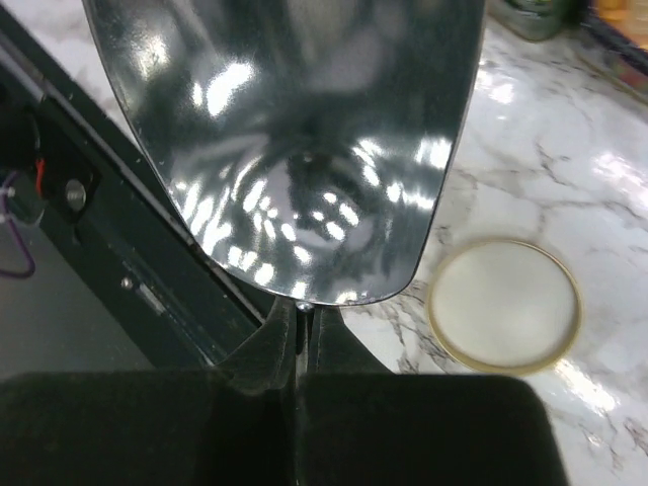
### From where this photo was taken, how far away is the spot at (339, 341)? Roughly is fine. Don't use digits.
Ninety-three millimetres.

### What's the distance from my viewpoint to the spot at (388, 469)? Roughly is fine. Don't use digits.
Thirty millimetres.

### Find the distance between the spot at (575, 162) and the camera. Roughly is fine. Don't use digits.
Two hundred fifteen millimetres.

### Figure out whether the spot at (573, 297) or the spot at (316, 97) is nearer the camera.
The spot at (316, 97).

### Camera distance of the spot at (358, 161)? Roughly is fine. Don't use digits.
One hundred ten millimetres.

